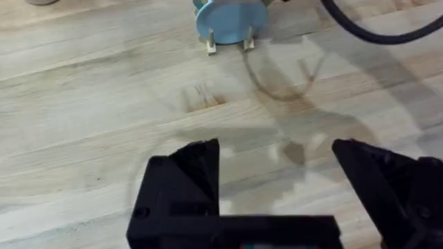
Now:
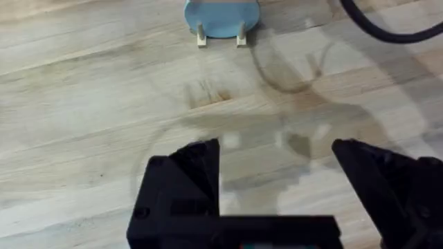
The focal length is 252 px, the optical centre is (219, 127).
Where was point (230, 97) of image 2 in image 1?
[225, 101]
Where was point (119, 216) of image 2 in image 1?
[116, 220]
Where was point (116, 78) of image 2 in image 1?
[114, 83]
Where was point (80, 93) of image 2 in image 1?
[78, 98]
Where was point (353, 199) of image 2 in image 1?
[346, 200]
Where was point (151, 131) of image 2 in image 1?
[148, 134]
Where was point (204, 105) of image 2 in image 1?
[200, 109]
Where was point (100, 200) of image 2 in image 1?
[97, 204]
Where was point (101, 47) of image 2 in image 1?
[99, 53]
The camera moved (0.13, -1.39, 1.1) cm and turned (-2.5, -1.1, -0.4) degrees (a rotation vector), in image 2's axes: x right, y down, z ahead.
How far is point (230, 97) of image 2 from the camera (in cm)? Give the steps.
Same point in image 1: (225, 101)
Lens distortion: small
Corrected for the turn = (225, 101) rotated by (2.5, 1.1, 0.4) degrees = (230, 90)
Parallax in y = 90 - 97 = -7 px, too small to triangulate
Depth by eye ≈ 44.2 cm
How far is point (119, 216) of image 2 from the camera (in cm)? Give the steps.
Same point in image 1: (116, 220)
Lens distortion: small
Corrected for the turn = (116, 220) rotated by (2.5, 1.1, 0.4) degrees = (122, 206)
Parallax in y = 206 - 216 = -10 px
Pixels from centre = 206 - 127 = 79 px
Depth = (focal length × move down - pixels from centre × move ahead) / parallax = (252 × (-1.39) - 79 × 1.1) / (-10) = (-350.28 - 86.9) / (-10) = -437.18 / (-10) = 43.7 cm
